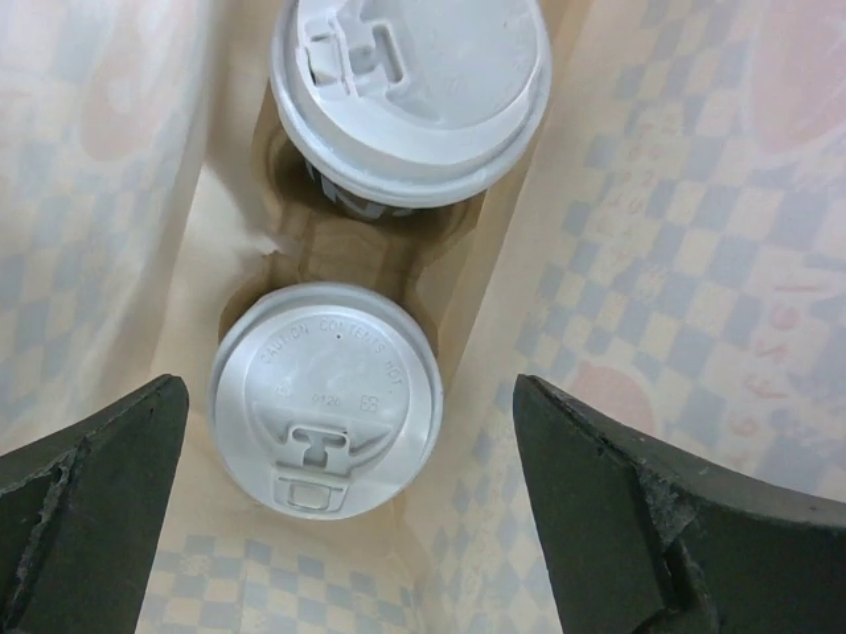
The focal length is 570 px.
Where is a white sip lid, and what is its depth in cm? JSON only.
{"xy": [414, 78], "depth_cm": 16.7}
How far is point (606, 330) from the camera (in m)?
0.168
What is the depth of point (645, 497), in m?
0.083
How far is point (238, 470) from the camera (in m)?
0.204
